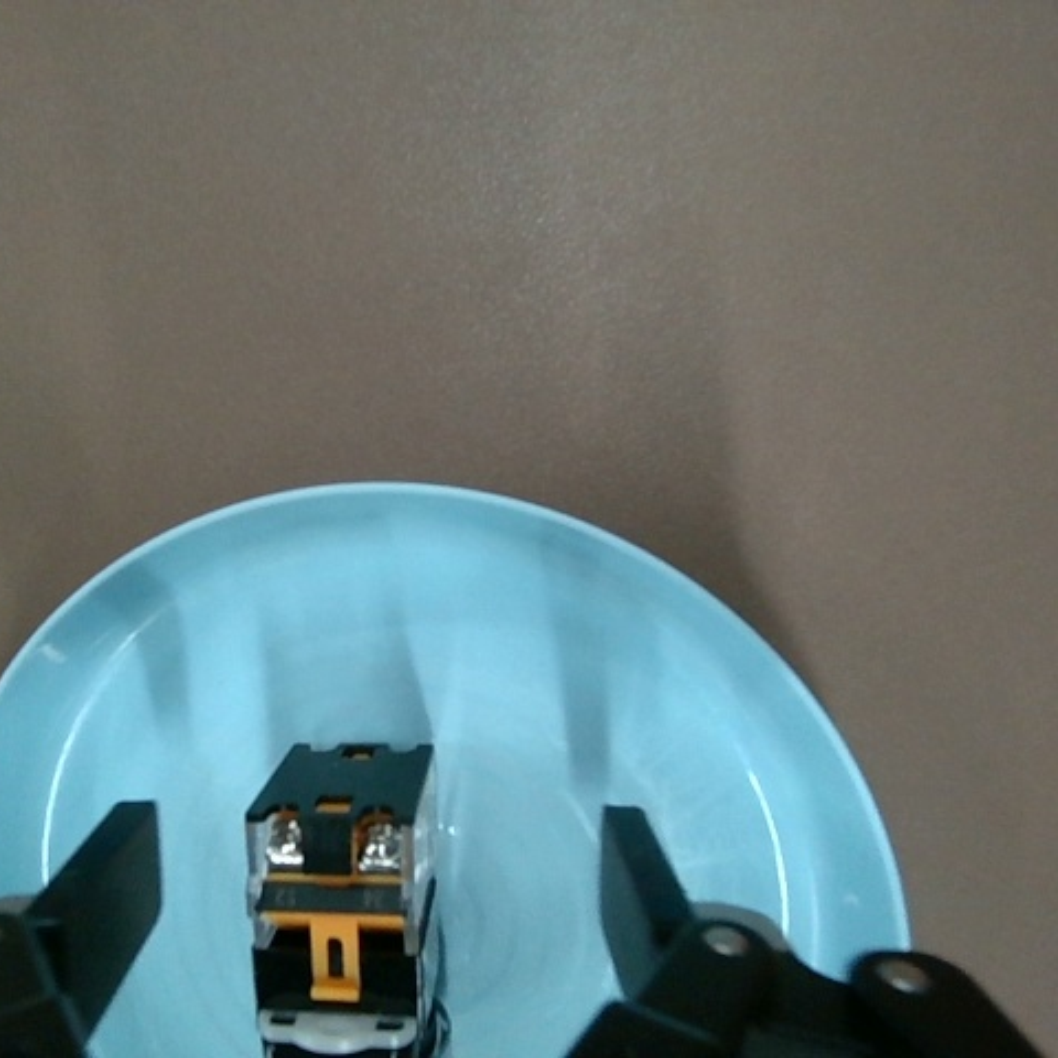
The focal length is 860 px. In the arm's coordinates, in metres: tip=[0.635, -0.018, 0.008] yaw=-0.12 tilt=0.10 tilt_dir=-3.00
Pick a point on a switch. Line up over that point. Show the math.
Switch: at (347, 889)
Where the gripper would land: (378, 861)
Error right in the picture ≈ -0.003 m
Error up in the picture ≈ 0.005 m, ignoring height (the point only appears below the landing spot because of the viewpoint)
Picture right, in the arm's axes = (cos(yaw), sin(yaw)) = (cos(-0.12), sin(-0.12)) = (0.993, -0.120)
Picture up, in the arm's axes = (-sin(yaw), cos(yaw)) = (0.120, 0.993)
Move = error right × picture right + error up × picture up = -0.003 × (0.993, -0.120) + 0.005 × (0.120, 0.993) = (-0.002, 0.005) m
Goal = tip + move = (0.635, -0.018) + (-0.002, 0.005) = (0.633, -0.013) m
Length of the move = √((-0.002)² + 0.005²) = 0.005 m
Already lined up (within 0.02 m)? 0.005 < 0.02, so yes
